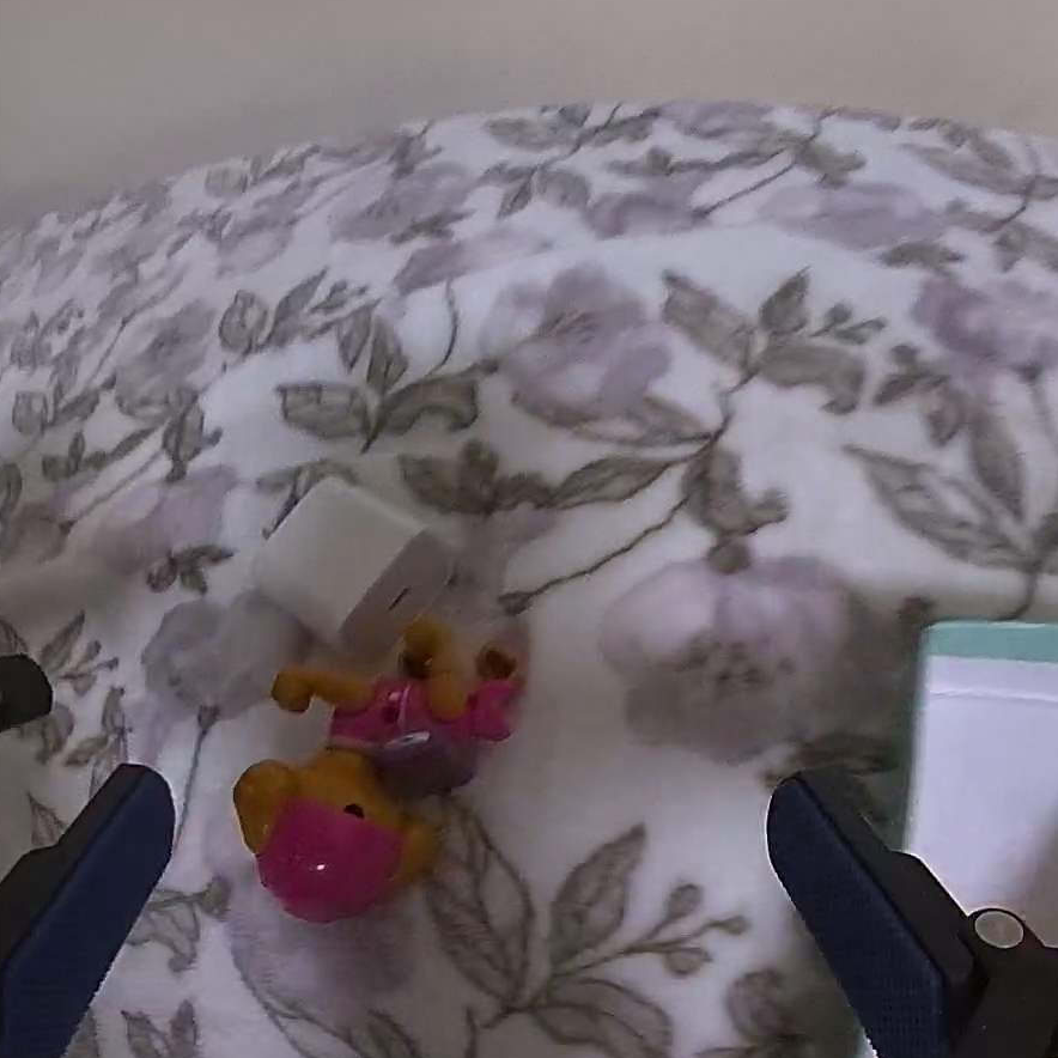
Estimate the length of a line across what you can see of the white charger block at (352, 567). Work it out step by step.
True span ≈ 4.0 cm
Opposite edges: (307, 626), (397, 511)
Span in pixels = √((397 - 307)² + (626 - 511)²) = 146 px
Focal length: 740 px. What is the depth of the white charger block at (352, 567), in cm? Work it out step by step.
Depth = focal length × true span / span in pixels = 740 × 4.0 / 146 = 20.3 cm
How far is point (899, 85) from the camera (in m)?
0.26
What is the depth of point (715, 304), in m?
0.23
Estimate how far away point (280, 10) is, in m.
0.35
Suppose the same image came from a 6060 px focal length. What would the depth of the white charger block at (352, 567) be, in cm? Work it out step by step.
Depth = focal length × true span / span in pixels = 6060 × 4.0 / 146 = 166.0 cm
